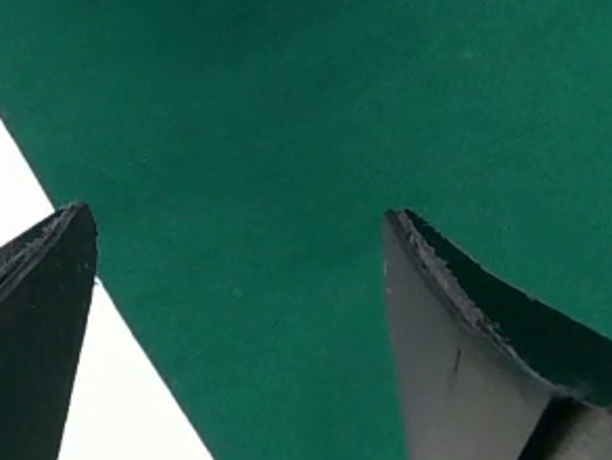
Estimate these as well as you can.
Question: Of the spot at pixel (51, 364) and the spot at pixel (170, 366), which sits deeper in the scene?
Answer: The spot at pixel (170, 366)

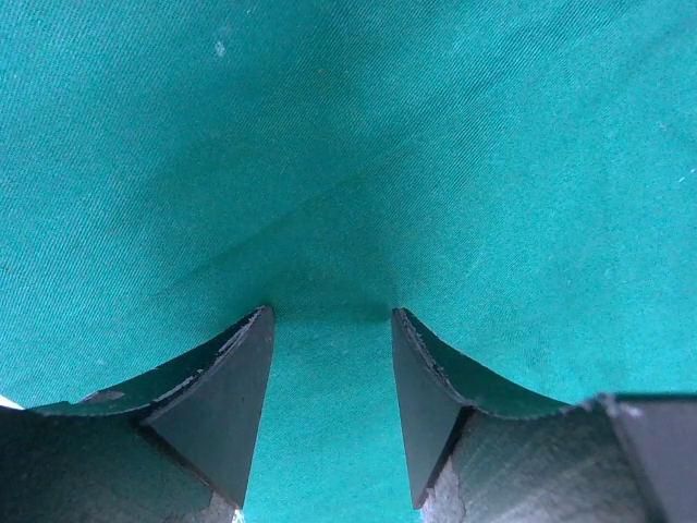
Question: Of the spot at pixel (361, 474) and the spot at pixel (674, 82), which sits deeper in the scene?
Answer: The spot at pixel (361, 474)

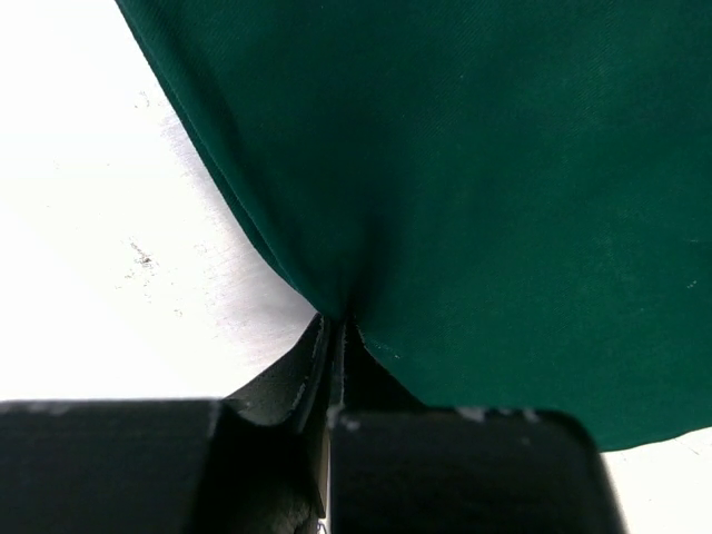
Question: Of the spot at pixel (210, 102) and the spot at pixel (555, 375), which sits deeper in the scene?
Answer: The spot at pixel (555, 375)

